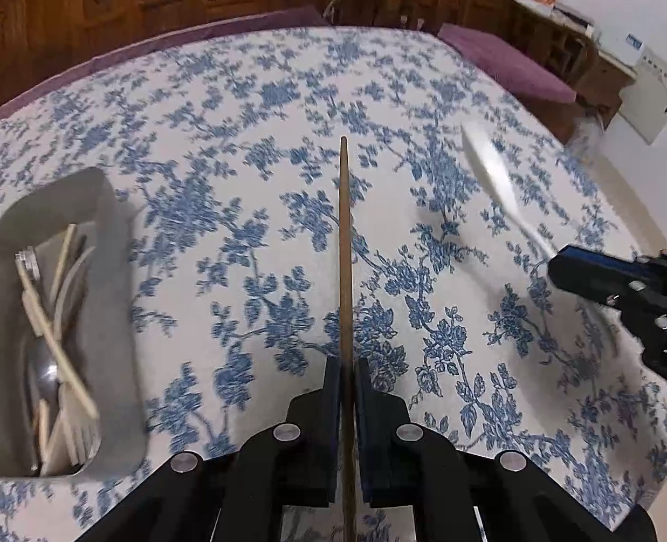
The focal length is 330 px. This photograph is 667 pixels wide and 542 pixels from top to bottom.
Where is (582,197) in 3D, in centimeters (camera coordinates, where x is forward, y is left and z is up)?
(30.7, -29.4, 9.2)

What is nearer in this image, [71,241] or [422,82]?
[71,241]

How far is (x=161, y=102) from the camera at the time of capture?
33.6 centimetres

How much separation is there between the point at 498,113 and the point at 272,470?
47.9 cm

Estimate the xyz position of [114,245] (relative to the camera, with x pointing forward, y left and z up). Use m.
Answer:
(0.190, 0.149, 0.019)

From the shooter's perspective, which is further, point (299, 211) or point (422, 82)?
point (422, 82)

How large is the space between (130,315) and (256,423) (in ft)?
0.367

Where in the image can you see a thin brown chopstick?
[345, 253]

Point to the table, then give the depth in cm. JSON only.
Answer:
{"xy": [456, 81], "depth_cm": 42.1}

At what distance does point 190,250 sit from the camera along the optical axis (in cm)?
22.3

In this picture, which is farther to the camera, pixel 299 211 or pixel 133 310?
pixel 299 211

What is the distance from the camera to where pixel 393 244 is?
239 mm

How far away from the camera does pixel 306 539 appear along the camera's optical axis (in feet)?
0.435

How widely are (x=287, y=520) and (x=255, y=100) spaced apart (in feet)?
1.272

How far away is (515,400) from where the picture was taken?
18.1cm

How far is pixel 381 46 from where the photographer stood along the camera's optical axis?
1.552ft

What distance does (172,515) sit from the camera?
4.7 cm

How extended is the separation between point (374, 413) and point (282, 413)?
10.1 centimetres

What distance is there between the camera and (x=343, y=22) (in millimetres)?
779
